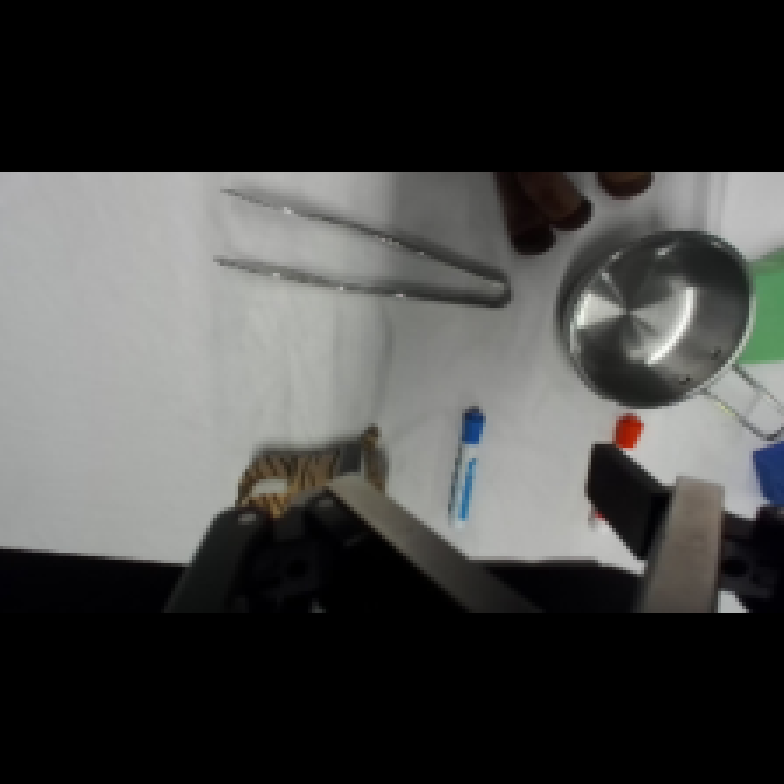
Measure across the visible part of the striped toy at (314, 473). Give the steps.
Real span ≈ 13.1 cm
Edge pixels: (240, 489), (384, 460)
Span in the image = √((384 - 240)² + (489 - 460)²) = 147 px
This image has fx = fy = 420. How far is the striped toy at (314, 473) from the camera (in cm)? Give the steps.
Depth = focal length × real span / span in the image = 420 × 13.1 / 147 = 37.4 cm
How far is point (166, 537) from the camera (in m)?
0.451
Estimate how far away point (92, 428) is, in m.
0.405
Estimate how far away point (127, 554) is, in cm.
46.0
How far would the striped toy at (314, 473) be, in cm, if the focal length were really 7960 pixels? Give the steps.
Depth = focal length × real span / span in the image = 7960 × 13.1 / 147 = 709.4 cm
